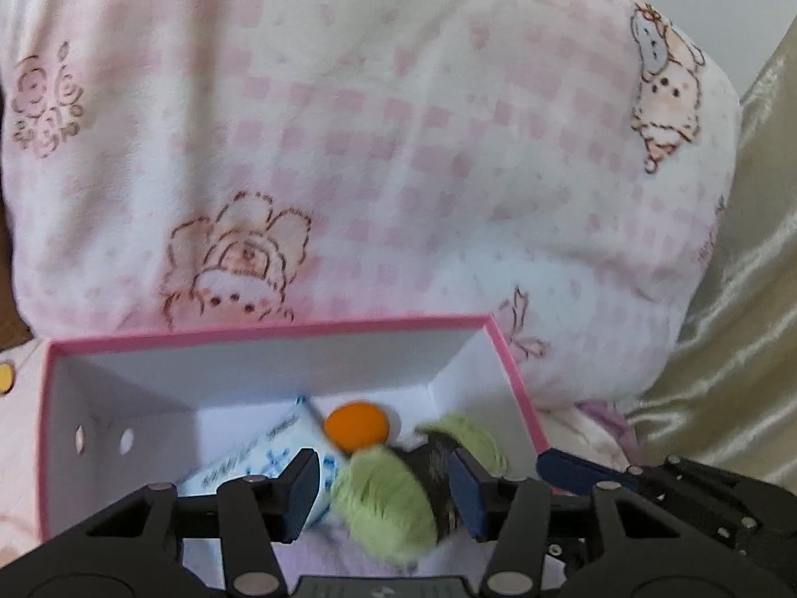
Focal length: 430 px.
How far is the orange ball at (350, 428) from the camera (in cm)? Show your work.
Actual size ≈ 4.7 cm
Endpoints: (326, 436), (388, 416)
Size in pixels = √((388 - 326)² + (436 - 416)²) = 65 px
Distance = focal length · actual size / size in pixels = 430 · 4.7 / 65 = 31.1 cm
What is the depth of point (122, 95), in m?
0.175
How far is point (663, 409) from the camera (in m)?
0.682
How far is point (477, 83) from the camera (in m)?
0.218
